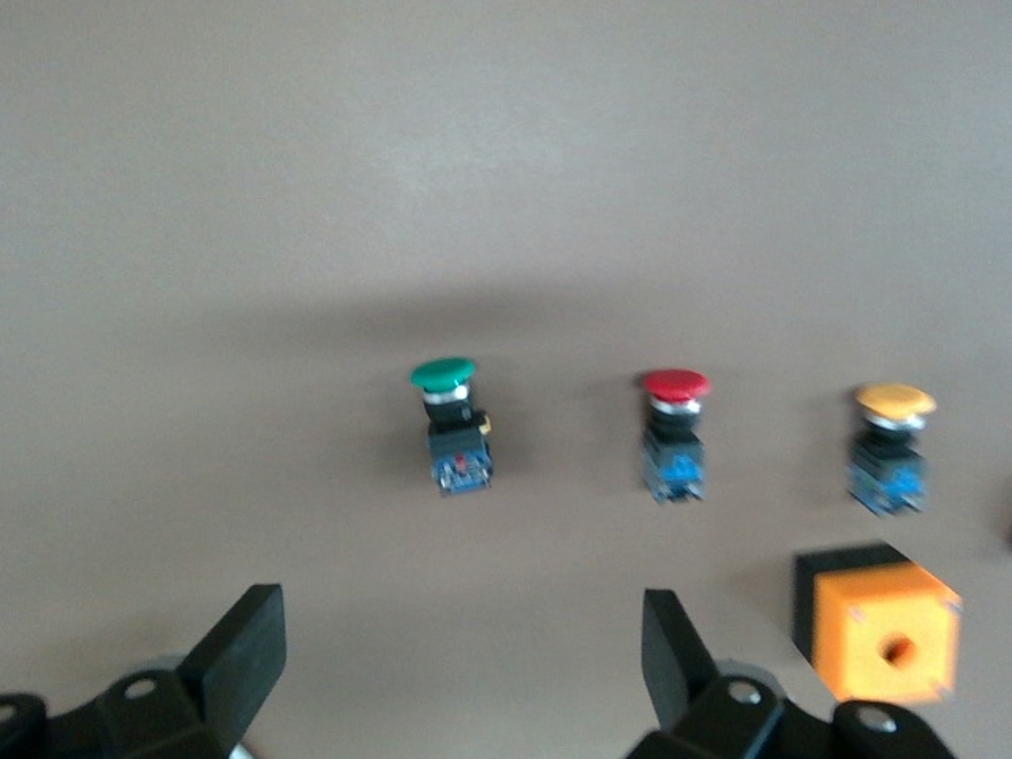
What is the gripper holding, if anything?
Nothing

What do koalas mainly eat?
Eucalyptus leaves

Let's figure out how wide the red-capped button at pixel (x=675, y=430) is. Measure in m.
That'd be about 0.034 meters.

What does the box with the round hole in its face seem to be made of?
Plastic

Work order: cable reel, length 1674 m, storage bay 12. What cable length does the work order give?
The work order gives a cable length of 1674 m.

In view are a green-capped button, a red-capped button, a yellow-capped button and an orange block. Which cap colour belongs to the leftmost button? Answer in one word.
Green

